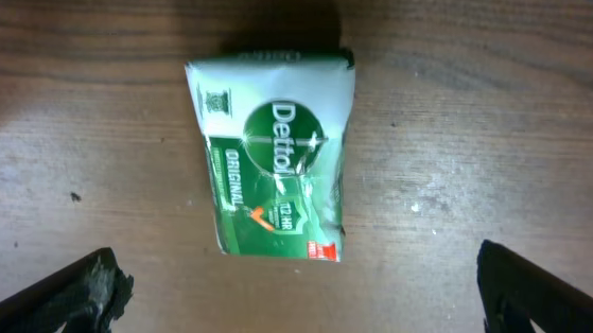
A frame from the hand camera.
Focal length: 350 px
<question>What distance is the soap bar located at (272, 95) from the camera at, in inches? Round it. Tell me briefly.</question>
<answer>The soap bar located at (272, 95) sits 4 inches from the camera.</answer>
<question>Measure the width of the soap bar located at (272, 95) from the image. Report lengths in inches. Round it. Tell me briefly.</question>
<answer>For the soap bar located at (272, 95), the width is 2 inches.</answer>
